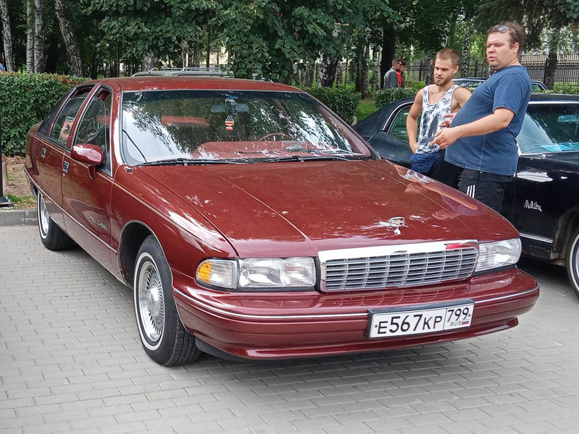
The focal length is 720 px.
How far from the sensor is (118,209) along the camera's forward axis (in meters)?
4.39

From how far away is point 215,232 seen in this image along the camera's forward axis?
11.5ft

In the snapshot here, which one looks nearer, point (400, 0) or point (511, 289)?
point (511, 289)

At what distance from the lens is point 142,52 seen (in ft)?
35.5

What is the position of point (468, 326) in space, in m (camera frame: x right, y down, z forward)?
(0.92, 0.57, 3.72)

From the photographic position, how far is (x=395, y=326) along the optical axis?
3.48m

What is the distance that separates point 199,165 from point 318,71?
18263 mm

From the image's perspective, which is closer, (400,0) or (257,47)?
(257,47)

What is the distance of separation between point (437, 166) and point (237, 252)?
10.2ft

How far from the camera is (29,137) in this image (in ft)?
22.7

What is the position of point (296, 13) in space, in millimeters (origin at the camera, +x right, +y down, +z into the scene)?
(100, -2917, 10344)

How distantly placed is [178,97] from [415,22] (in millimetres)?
23049

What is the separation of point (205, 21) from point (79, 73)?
13.8m

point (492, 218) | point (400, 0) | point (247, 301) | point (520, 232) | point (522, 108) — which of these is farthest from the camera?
point (400, 0)

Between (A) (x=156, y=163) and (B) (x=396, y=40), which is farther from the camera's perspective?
(B) (x=396, y=40)

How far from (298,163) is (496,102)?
141 centimetres

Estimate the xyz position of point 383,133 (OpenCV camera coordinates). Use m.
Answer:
(0.96, -0.85, 7.39)

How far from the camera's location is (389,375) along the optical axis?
413 cm

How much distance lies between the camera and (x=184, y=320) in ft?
11.9

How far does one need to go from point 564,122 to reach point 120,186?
13.1ft

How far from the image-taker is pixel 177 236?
3664 millimetres

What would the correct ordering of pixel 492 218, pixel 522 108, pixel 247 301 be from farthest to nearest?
pixel 522 108
pixel 492 218
pixel 247 301

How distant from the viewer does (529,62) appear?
42.2 metres
